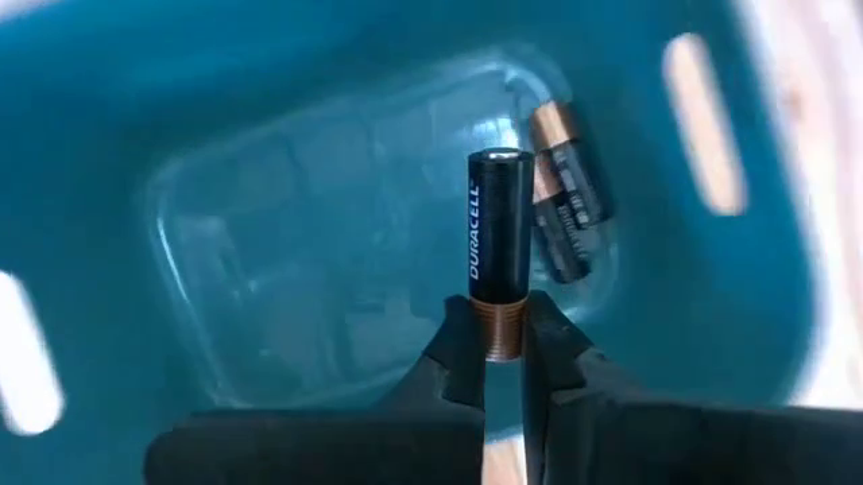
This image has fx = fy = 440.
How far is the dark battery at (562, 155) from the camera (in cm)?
16.4
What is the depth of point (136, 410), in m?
0.147
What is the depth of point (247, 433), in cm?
3.4
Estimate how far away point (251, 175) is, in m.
0.178
